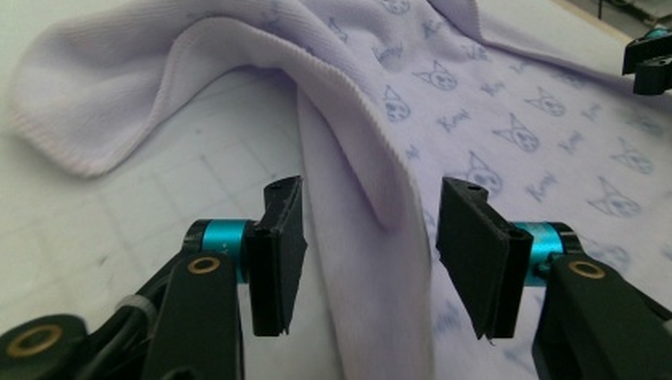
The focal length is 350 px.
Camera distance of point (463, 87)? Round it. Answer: Point (463, 87) sits about 22 cm away.
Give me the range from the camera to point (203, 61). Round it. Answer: 16 cm from the camera.
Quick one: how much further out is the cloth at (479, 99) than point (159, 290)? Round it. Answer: 16 cm.
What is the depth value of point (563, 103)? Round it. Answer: About 24 cm from the camera.
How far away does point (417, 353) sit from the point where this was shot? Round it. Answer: Maybe 9 cm.
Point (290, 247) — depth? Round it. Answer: Roughly 8 cm from the viewpoint.
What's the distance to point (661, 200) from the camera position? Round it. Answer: It's about 20 cm away.
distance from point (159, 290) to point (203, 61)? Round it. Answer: It's about 13 cm.
